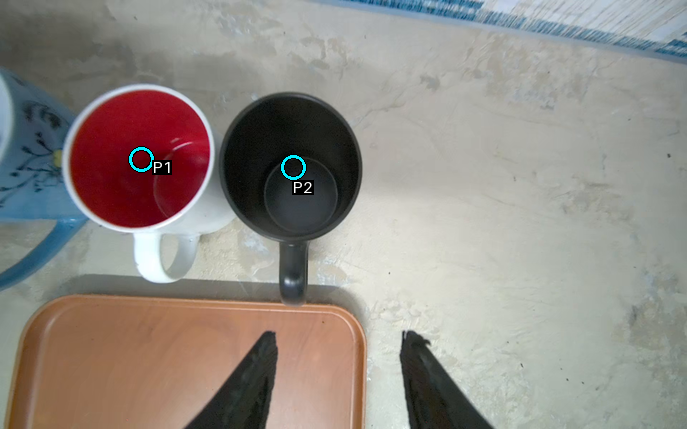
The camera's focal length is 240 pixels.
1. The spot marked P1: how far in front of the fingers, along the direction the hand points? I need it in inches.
4.8
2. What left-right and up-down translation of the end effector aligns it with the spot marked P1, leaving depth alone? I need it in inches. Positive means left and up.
5.9, 1.5
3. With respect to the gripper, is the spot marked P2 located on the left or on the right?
left
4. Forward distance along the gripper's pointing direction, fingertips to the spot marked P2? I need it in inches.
6.4
